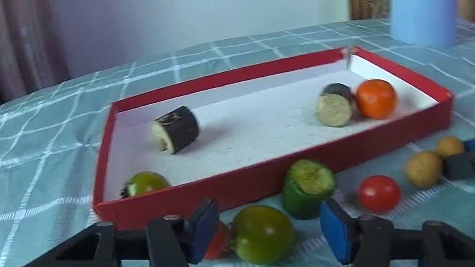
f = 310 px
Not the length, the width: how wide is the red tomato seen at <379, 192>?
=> ~0.026 m
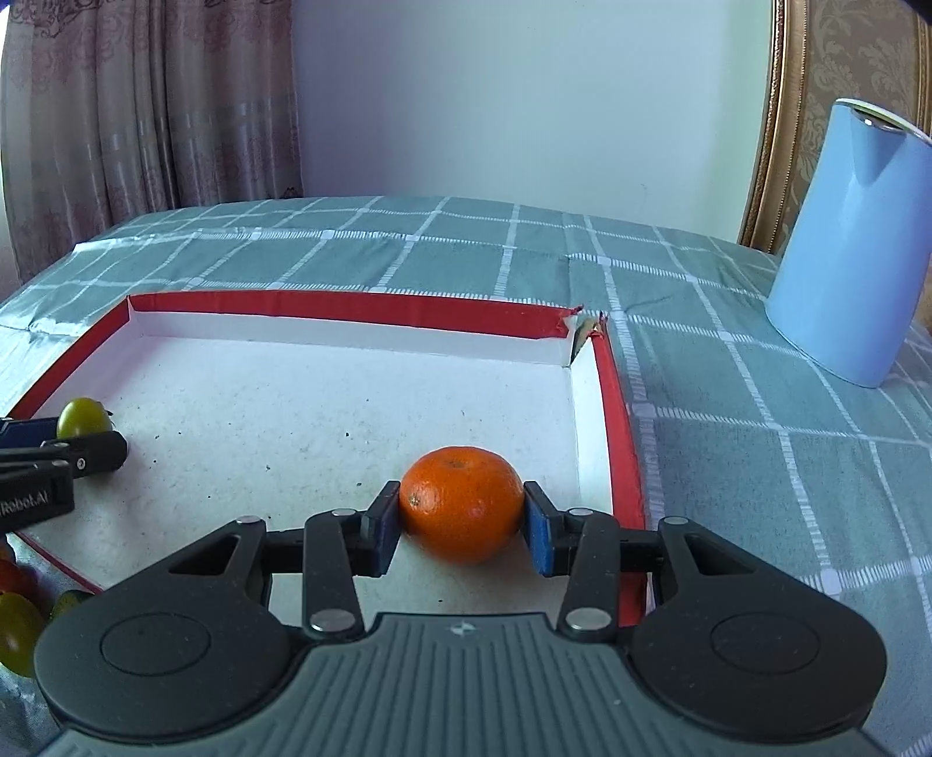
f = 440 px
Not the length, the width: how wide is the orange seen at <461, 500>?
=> ~0.035 m
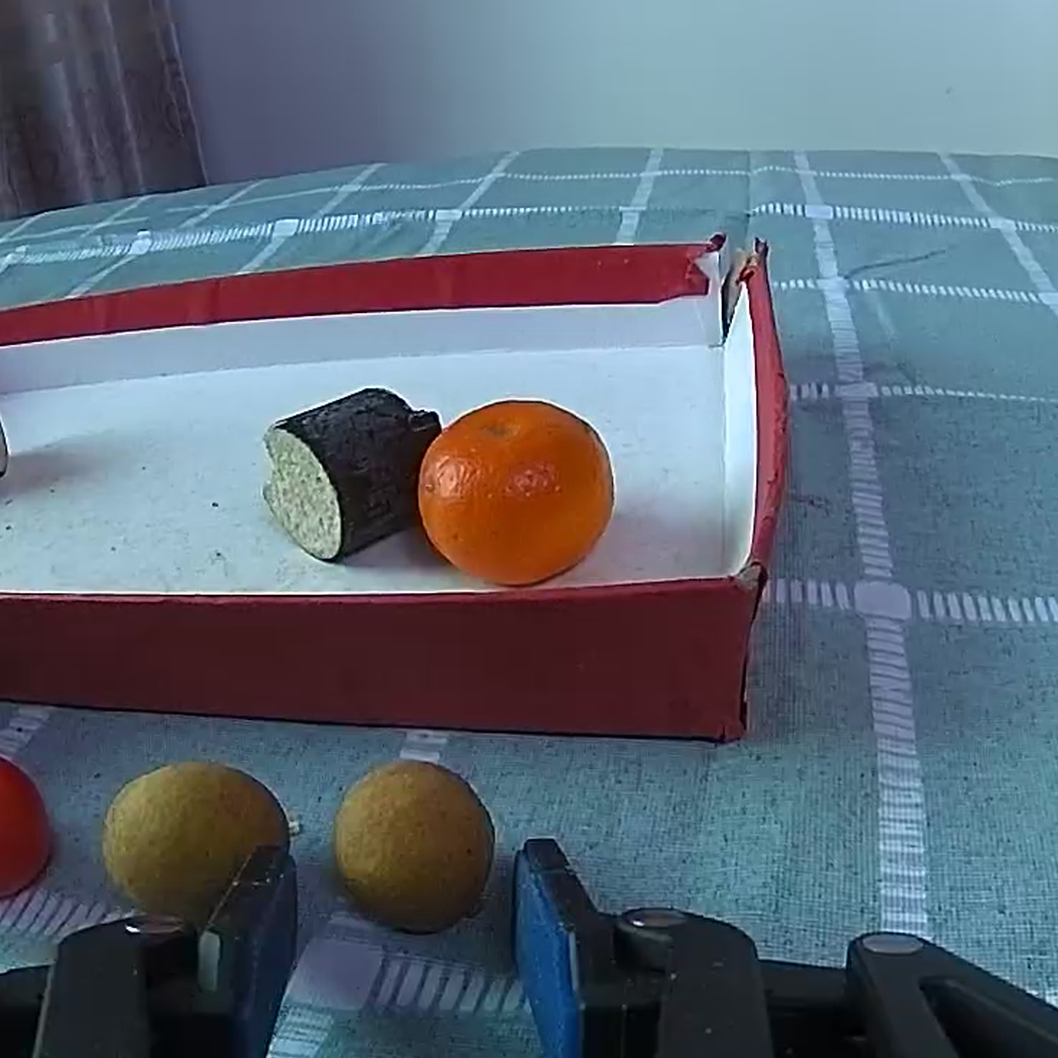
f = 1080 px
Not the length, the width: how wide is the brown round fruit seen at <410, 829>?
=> ~0.023 m
